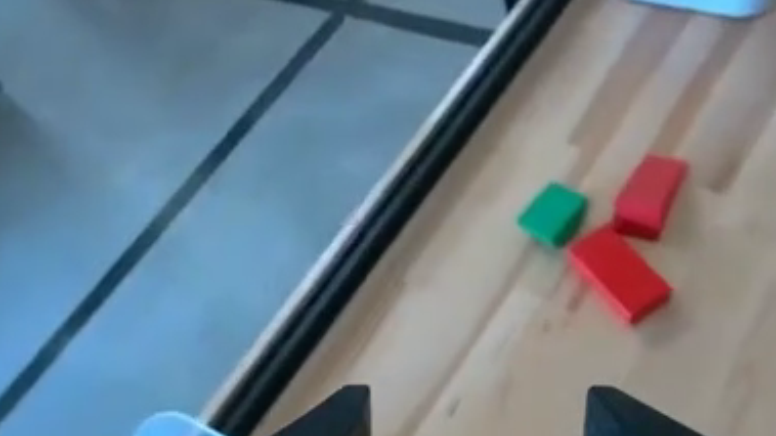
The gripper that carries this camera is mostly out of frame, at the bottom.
So is the green block at (553, 213) left of the fingers, or right of them?
Answer: right
How far does the hand have to reach forward to get level with the green block at (553, 213), in inches?
Answer: 12 inches
